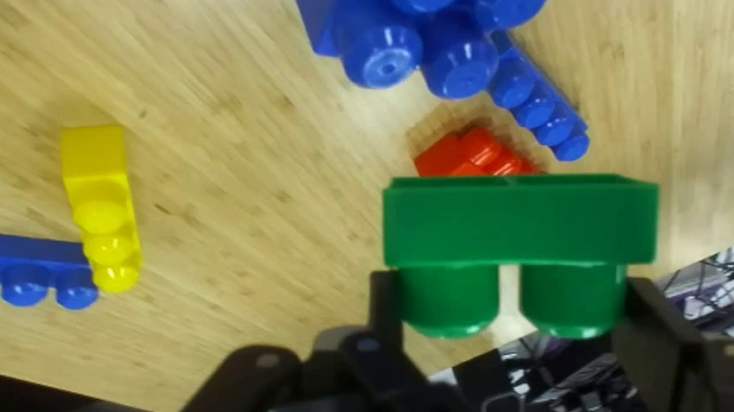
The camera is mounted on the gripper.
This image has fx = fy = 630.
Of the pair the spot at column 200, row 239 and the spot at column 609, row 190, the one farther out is the spot at column 200, row 239.
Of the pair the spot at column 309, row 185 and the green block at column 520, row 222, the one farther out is the spot at column 309, row 185.
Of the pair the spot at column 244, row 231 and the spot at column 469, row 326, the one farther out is the spot at column 244, row 231.
